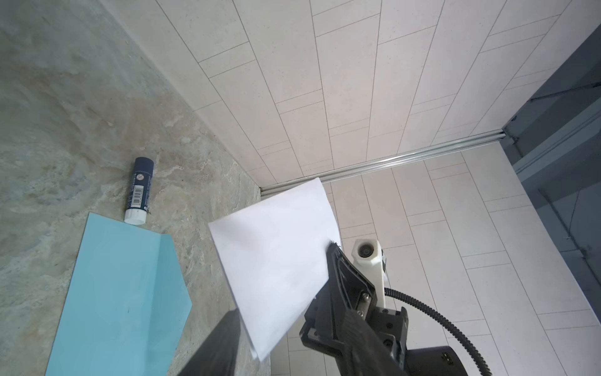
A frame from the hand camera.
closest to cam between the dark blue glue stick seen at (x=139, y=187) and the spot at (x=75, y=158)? The spot at (x=75, y=158).
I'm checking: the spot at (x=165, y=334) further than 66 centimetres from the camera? Nope.
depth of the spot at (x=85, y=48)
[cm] Around 29.9 centimetres.
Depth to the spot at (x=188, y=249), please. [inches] Around 16.5 inches.
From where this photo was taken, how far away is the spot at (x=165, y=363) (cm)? Around 32.1 centimetres.
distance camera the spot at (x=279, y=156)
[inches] Around 30.6 inches.
